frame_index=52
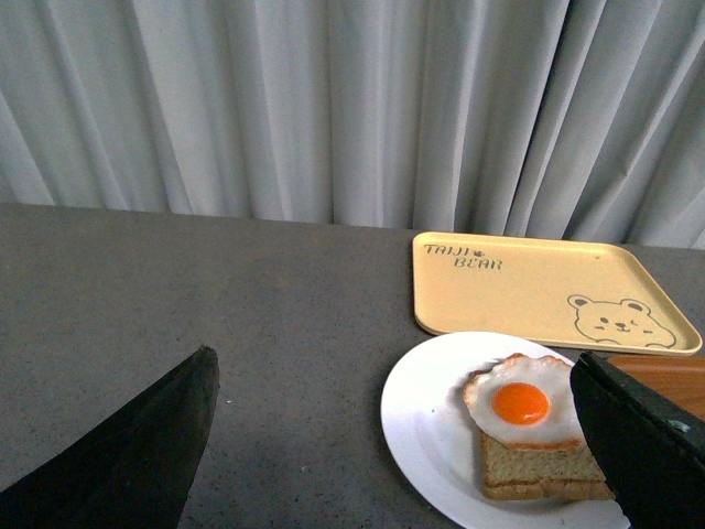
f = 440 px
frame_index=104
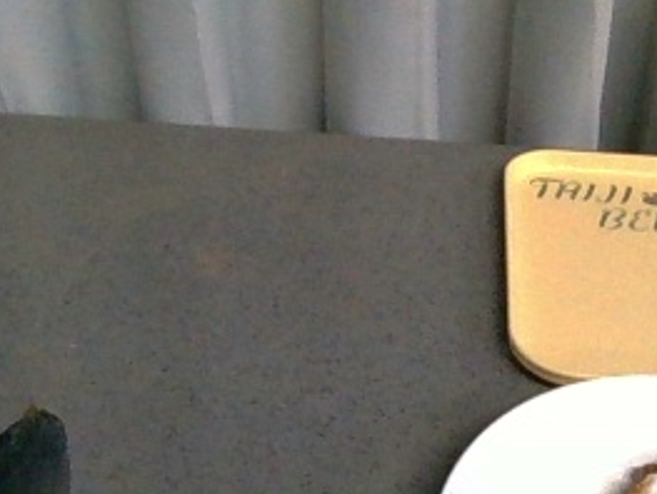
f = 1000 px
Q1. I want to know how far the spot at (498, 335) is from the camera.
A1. That's 51.6 cm.

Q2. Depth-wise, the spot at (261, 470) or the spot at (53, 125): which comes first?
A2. It's the spot at (261, 470).

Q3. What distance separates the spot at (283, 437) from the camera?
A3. Around 45.3 cm.

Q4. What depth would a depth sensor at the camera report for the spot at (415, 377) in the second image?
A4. 48.8 cm or so.

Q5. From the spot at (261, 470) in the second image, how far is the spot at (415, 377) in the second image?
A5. ~9.4 cm

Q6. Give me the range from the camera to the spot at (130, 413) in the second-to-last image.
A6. Depth: 7.5 cm.

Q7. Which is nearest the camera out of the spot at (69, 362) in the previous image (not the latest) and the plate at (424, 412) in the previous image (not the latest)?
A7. Closer: the plate at (424, 412) in the previous image (not the latest)

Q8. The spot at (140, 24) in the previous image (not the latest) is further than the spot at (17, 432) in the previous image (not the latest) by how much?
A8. The spot at (140, 24) in the previous image (not the latest) is 17.1 cm farther back.

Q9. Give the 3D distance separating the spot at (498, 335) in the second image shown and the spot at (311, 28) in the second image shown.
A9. It comes to 27.3 cm.

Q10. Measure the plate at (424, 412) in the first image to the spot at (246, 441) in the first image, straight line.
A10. Around 15.3 cm.

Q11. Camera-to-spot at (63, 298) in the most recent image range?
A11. About 55.1 cm from the camera.

